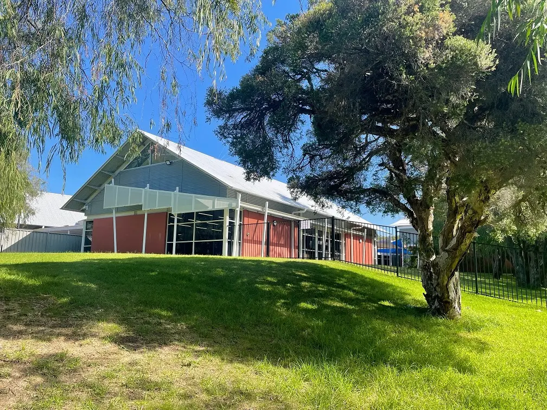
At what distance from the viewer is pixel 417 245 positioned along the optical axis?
10.4 meters

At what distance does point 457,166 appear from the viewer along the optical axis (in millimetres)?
7906

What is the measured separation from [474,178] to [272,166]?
4530 millimetres

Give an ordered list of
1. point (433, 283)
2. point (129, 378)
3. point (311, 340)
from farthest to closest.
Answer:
1. point (433, 283)
2. point (311, 340)
3. point (129, 378)

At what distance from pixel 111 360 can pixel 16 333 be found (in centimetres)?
143

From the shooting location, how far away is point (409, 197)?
9.57 meters

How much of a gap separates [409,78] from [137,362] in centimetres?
592

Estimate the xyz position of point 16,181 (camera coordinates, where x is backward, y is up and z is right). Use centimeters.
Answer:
(-1065, 60, -656)

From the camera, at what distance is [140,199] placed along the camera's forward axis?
20.1 m

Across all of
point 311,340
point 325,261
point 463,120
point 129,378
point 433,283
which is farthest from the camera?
point 325,261

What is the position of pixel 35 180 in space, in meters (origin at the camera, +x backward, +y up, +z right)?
(-28.02, 1.66, -15.95)

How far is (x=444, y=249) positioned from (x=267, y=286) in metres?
3.85

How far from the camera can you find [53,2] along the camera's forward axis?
5785 mm

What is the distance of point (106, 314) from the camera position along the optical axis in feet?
20.1

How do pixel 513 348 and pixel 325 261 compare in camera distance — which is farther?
pixel 325 261

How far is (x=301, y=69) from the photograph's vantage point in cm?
855

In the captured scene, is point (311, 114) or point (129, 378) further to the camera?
point (311, 114)

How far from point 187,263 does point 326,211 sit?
1437cm

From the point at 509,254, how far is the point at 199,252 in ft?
47.3

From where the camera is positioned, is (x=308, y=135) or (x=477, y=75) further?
(x=308, y=135)

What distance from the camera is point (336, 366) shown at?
5188 millimetres

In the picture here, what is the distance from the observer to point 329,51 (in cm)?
774

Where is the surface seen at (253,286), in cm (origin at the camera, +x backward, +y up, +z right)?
(-872, -169, -42)
